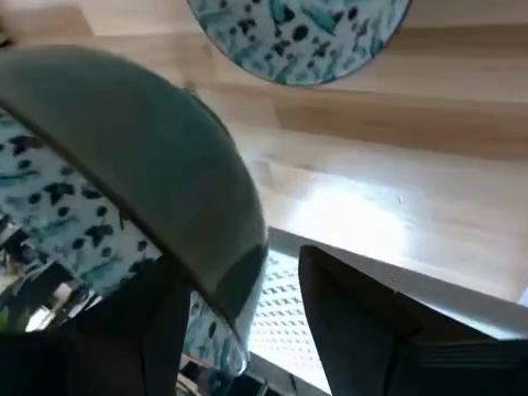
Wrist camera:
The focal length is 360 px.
Can you tell me how I should move the hand, sideways, vertically and forward or back, to get to the top speckled bowl at (x=300, y=42)? Use a full sentence.
=> The move that takes the tool tip to the top speckled bowl at (x=300, y=42), in its own frame, is 3.8cm right, 7.2cm up and 13.4cm forward.
